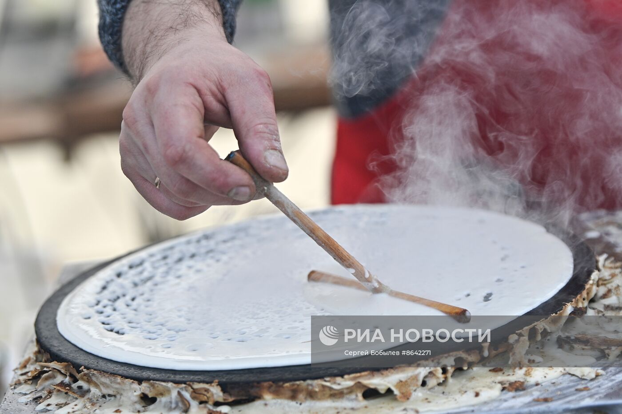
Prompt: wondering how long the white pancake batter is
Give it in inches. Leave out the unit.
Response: 15

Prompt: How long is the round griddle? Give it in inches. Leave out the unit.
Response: 14

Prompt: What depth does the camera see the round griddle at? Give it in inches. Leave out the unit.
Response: 20

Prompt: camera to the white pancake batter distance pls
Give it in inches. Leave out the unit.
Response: 25

